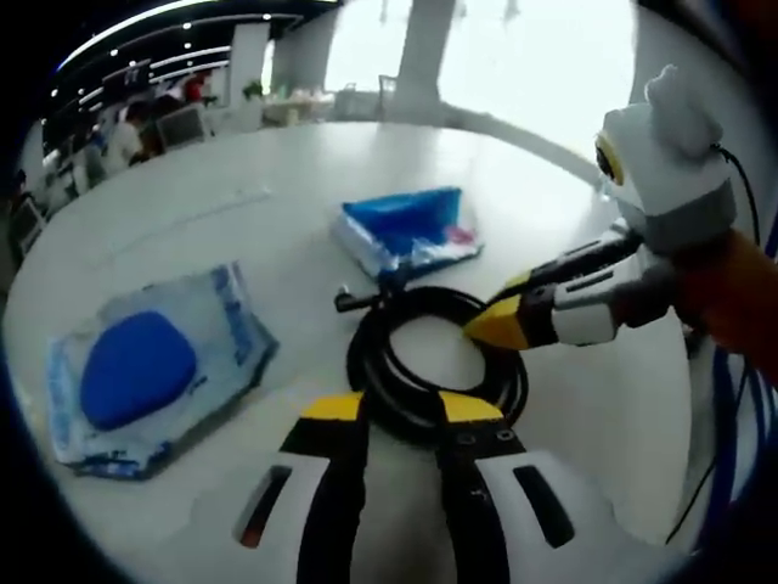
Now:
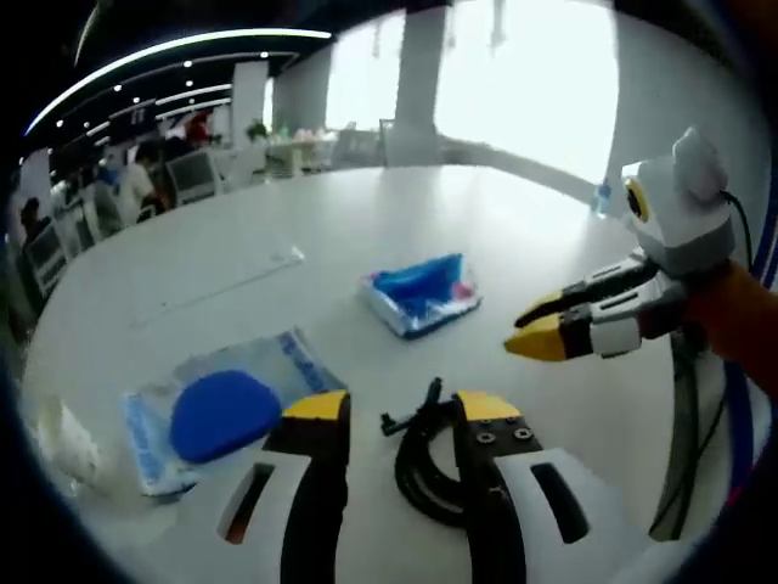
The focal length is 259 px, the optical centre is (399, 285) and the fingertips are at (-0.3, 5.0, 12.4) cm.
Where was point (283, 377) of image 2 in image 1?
[204, 322]
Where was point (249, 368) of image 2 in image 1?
[170, 309]
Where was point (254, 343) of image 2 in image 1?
[186, 279]
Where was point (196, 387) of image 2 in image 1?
[112, 333]
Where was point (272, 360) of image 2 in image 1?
[200, 300]
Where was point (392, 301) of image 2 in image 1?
[367, 232]
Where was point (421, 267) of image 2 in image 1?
[408, 196]
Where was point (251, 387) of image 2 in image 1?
[166, 334]
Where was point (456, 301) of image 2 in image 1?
[451, 244]
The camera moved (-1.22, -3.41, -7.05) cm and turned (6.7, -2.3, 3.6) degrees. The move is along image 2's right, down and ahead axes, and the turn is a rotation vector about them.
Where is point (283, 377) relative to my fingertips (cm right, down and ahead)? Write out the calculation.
Same point in image 1: (204, 322)
Lens distortion: too large to triangulate
Depth ≈ 20.2 cm
Right of the camera ≈ -10.2 cm
Down from the camera ≈ 8.2 cm
From the fingertips = (right, down, depth) - fingertips = (-10.2, 8.2, 20.2) - (-0.3, 5.0, 12.4) = (-9.9, 3.2, 7.8) cm
If I closed now, would that point be between the fingertips? no
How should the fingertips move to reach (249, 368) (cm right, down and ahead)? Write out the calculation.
Same point in image 1: (170, 309)
Lens distortion: too large to triangulate
Depth ≈ 19.9 cm
Right of the camera ≈ -13.7 cm
Down from the camera ≈ 7.5 cm
From the fingertips = (right, down, depth) - fingertips = (-13.7, 7.5, 19.9) - (-0.3, 5.0, 12.4) = (-13.4, 2.5, 7.5) cm
If I closed now, would that point be between the fingertips? no
